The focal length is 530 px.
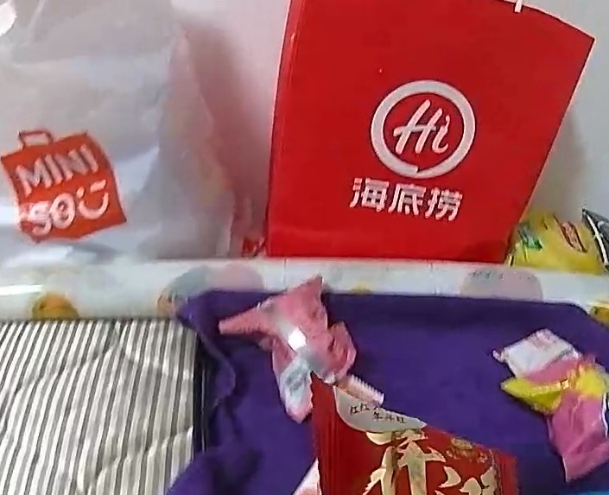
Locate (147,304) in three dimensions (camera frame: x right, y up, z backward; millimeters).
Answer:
(-123, -39, -400)

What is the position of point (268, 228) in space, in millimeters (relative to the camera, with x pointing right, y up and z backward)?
(-32, 17, -473)

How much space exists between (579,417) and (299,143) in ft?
0.957

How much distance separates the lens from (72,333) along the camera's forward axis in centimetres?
39.7

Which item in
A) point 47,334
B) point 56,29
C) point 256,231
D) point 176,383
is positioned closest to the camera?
point 56,29

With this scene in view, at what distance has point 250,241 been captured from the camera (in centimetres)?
52.3

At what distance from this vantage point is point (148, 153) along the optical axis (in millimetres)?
375

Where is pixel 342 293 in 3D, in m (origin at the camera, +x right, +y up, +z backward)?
(0.030, -0.036, -0.413)

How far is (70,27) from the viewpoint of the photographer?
29.8 centimetres

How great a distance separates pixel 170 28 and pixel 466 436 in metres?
0.362

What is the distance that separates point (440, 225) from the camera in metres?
0.464

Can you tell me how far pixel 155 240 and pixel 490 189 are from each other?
283 millimetres

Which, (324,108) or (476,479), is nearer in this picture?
(476,479)

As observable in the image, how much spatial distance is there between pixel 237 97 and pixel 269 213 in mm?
129

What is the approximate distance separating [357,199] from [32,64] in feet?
0.930

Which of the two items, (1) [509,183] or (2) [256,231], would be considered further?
(2) [256,231]

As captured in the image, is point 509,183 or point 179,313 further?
point 509,183

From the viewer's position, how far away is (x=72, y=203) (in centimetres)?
38.7

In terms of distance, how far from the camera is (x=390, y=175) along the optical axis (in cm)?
44.2

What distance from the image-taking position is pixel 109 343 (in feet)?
1.291

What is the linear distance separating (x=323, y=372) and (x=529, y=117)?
0.878ft

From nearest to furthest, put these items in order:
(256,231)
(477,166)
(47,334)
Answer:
(47,334)
(477,166)
(256,231)

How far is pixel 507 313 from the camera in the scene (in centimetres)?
43.1
